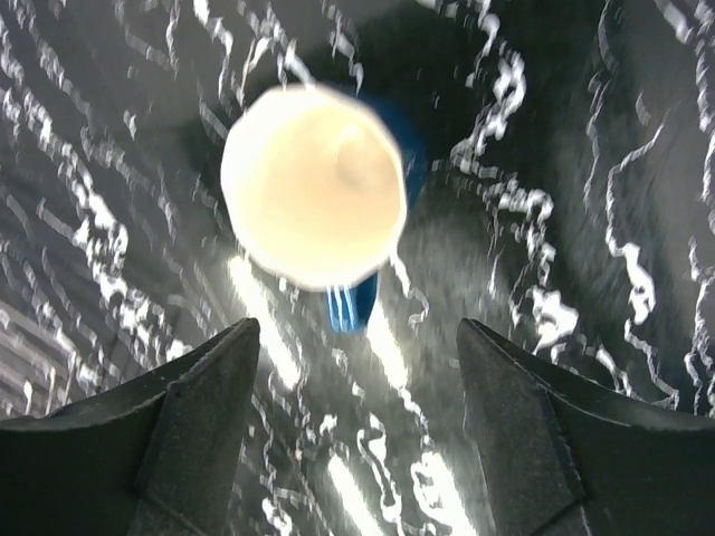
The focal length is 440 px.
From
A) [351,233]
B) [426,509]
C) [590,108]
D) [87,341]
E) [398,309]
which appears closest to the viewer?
[351,233]

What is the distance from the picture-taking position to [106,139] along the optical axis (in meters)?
0.33

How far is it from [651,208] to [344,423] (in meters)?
0.28

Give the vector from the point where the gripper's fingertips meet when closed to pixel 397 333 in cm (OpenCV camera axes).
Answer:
(2.8, 2.6, 17.9)

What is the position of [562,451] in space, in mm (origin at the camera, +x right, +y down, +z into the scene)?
(34, 30, 74)

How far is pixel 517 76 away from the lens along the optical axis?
0.24 m

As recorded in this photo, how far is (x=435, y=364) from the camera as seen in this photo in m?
0.33

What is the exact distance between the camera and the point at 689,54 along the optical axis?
221 mm

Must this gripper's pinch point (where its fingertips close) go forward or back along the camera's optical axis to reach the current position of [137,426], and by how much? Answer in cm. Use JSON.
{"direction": "back", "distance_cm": 8.1}

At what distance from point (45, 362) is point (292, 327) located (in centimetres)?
29.7

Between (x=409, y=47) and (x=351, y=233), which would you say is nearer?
(x=351, y=233)

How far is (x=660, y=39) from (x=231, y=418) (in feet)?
0.88

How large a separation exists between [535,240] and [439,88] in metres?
0.11

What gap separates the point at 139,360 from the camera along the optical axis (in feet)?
1.36

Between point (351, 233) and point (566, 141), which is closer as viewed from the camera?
point (351, 233)

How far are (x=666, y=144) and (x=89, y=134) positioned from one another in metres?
0.39

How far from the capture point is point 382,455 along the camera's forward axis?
37.8cm

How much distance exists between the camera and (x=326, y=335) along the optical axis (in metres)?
0.35

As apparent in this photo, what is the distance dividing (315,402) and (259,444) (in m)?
0.09

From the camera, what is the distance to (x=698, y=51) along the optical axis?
0.22 metres

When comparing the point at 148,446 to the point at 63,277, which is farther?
the point at 63,277

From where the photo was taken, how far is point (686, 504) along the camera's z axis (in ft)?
0.17

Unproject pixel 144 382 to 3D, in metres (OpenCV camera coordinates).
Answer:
(-0.046, 0.023, 0.091)

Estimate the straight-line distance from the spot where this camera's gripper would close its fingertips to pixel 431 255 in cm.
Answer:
16.0

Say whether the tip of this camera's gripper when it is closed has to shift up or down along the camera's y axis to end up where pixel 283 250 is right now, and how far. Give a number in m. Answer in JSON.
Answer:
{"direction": "up", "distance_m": 0.029}

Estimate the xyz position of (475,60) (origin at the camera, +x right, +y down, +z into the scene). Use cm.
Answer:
(6.5, -12.1, 24.8)

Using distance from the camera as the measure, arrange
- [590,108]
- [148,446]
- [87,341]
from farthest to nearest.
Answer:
[87,341], [590,108], [148,446]
